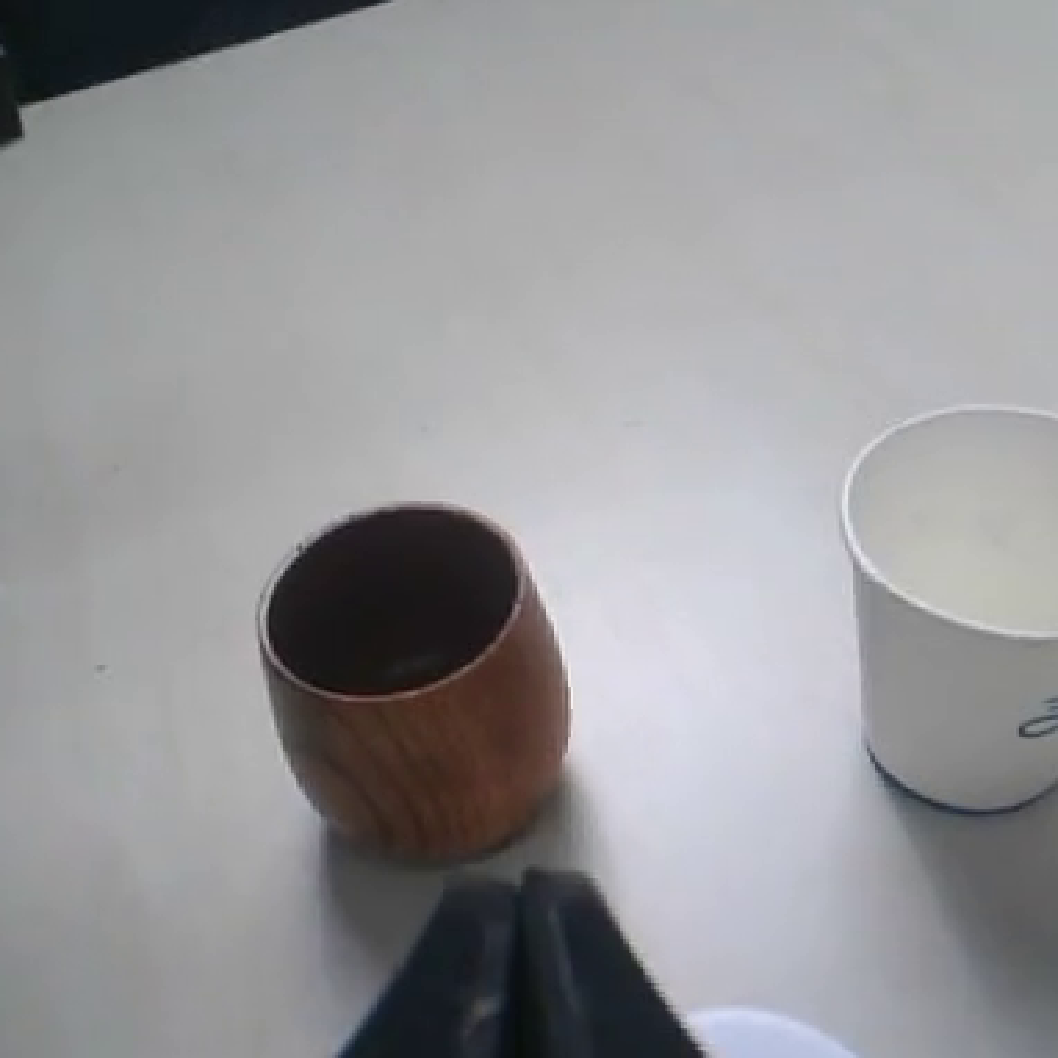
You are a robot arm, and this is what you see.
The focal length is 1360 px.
Operator: Is the wooden cup near column 380, row 583 broader than 0.09m?
Robot: No
Operator: right or left: where does the paper cup near column 1009, row 533 have to go to get to the wooden cup near column 380, row 583?
Robot: left
